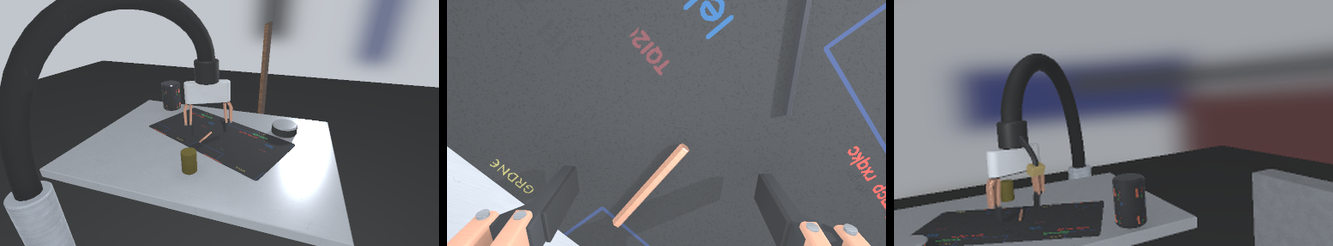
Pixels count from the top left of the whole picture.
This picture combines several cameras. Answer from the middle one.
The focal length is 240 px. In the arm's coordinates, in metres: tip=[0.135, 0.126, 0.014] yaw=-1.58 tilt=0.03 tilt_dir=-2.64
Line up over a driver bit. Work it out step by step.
Driver bit: at (650, 184)
Spot straight below the gripper: (667, 174)
Error right in the image ≈ -0.010 m
Error up in the image ≈ -0.007 m
Image right, in the arm's axes = (cos(yaw), sin(yaw)) = (cos(-1.58), sin(-1.58)) = (-0.009, -1.000)
Image up, in the arm's axes = (-sin(yaw), cos(yaw)) = (1.000, -0.009)
Move = error right × image right + error up × image up = -0.010 × (-0.009, -1.000) + (-0.007) × (1.000, -0.009) = (-0.007, 0.010) m
Target = tip + move = (0.135, 0.126) + (-0.007, 0.010) = (0.128, 0.136) m
Length of the move = √((-0.007)² + 0.010²) = 0.012 m
Already lined up (within 0.02 m)? 0.012 < 0.02, so yes
